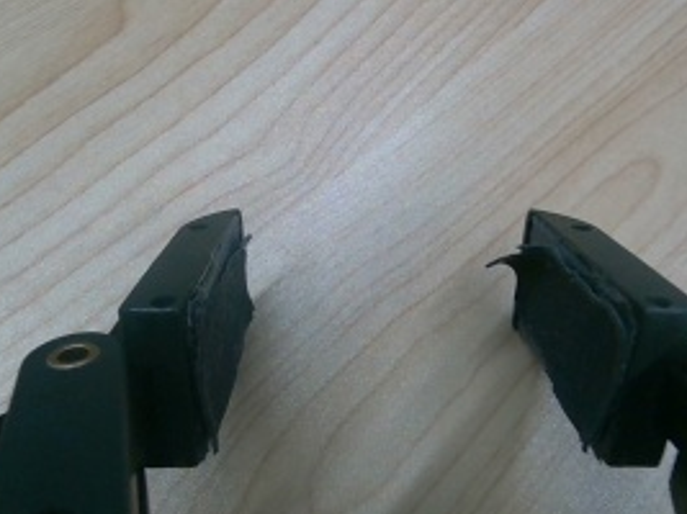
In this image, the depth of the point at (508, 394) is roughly 100 millimetres.
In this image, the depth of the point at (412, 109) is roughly 132 millimetres.
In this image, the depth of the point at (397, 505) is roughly 91 millimetres.
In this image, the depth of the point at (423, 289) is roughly 110 millimetres.
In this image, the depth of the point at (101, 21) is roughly 146 millimetres.
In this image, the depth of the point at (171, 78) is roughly 136 millimetres.
